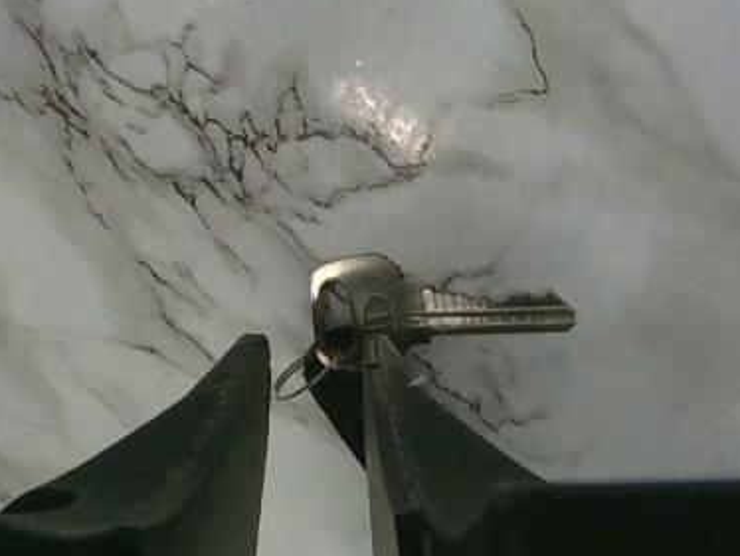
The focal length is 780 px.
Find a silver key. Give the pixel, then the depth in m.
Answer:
[469,311], 0.154 m

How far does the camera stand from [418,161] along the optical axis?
14.6cm

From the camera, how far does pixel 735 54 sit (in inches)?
4.83

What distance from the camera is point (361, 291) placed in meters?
0.160

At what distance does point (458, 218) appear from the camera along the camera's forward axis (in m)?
0.148

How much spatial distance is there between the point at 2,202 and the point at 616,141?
141mm

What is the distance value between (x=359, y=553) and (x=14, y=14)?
14.6 centimetres

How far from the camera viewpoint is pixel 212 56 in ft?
0.499

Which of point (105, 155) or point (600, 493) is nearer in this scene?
point (600, 493)

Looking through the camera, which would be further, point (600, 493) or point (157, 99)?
point (157, 99)

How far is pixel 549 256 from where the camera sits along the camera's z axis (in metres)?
0.145

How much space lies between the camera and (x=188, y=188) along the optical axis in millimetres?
165

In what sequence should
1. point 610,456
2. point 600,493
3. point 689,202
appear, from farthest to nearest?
1. point 610,456
2. point 689,202
3. point 600,493

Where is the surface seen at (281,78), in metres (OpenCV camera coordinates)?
(-0.017, -0.039, 0.149)

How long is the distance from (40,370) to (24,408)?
0.015m

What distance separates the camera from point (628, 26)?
0.126m

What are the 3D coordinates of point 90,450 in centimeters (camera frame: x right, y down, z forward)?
(-7.5, 4.6, 20.6)

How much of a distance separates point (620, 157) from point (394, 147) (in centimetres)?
4.1
